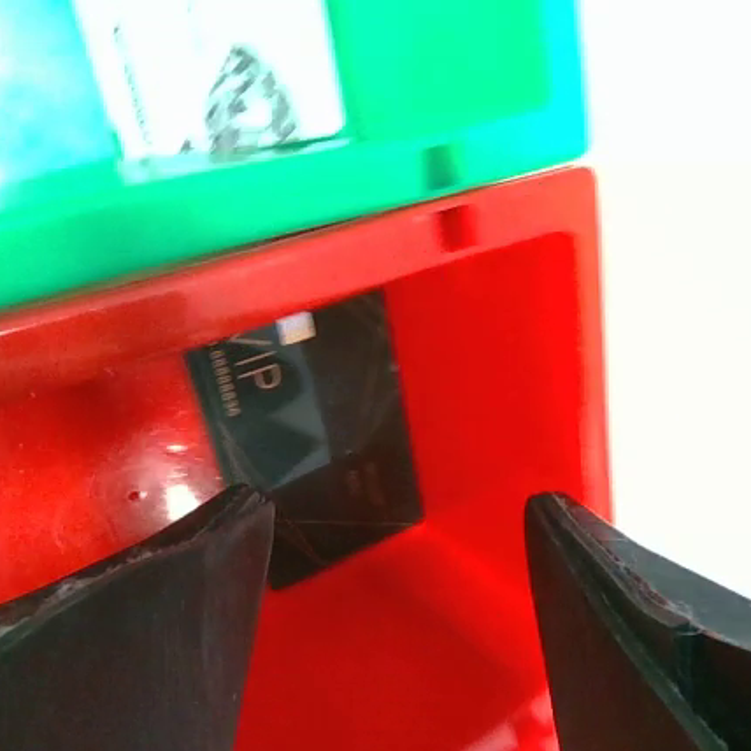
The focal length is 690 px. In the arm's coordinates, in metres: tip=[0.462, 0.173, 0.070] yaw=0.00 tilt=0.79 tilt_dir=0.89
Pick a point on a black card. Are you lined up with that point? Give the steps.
Black card: at (316, 441)
Where the gripper would land if lowered vertically: (300, 439)
Error right in the picture ≈ 0.005 m
Error up in the picture ≈ -0.002 m
Picture right, in the arm's axes = (cos(yaw), sin(yaw)) = (cos(0.00), sin(0.00)) = (1.000, 0.000)
Picture up, in the arm's axes = (-sin(yaw), cos(yaw)) = (0.000, 1.000)
Move = error right × picture right + error up × picture up = 0.005 × (1.000, 0.000) + (-0.002) × (0.000, 1.000) = (0.005, -0.002) m
New position = tip + move = (0.462, 0.173) + (0.005, -0.002) = (0.467, 0.171) m
Distance to move = √(0.005² + (-0.002)²) = 0.005 m
Lined up (within 0.02 m)? 0.005 < 0.02, so yes
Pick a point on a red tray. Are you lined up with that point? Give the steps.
Red tray: at (509, 316)
Where the gripper would land if lowered vertically: (300, 439)
Error right in the picture ≈ 0.024 m
Error up in the picture ≈ 0.039 m
Picture right, in the arm's axes = (cos(yaw), sin(yaw)) = (cos(0.00), sin(0.00)) = (1.000, 0.000)
Picture up, in the arm's axes = (-sin(yaw), cos(yaw)) = (0.000, 1.000)
Move = error right × picture right + error up × picture up = 0.024 × (1.000, 0.000) + 0.039 × (0.000, 1.000) = (0.024, 0.039) m
New position = tip + move = (0.462, 0.173) + (0.024, 0.039) = (0.486, 0.212) m
Distance to move = √(0.024² + 0.039²) = 0.046 m
Lined up (within 0.02 m)? 0.046 ≥ 0.02, so no
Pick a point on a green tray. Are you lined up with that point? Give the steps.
Green tray: at (432, 106)
Where the gripper would land if lowered vertically: (300, 439)
Error right in the picture ≈ 0.019 m
Error up in the picture ≈ 0.082 m
Picture right, in the arm's axes = (cos(yaw), sin(yaw)) = (cos(0.00), sin(0.00)) = (1.000, 0.000)
Picture up, in the arm's axes = (-sin(yaw), cos(yaw)) = (0.000, 1.000)
Move = error right × picture right + error up × picture up = 0.019 × (1.000, 0.000) + 0.082 × (0.000, 1.000) = (0.019, 0.082) m
New position = tip + move = (0.462, 0.173) + (0.019, 0.082) = (0.481, 0.255) m
Distance to move = √(0.019² + 0.082²) = 0.084 m
Lined up (within 0.02 m)? 0.084 ≥ 0.02, so no
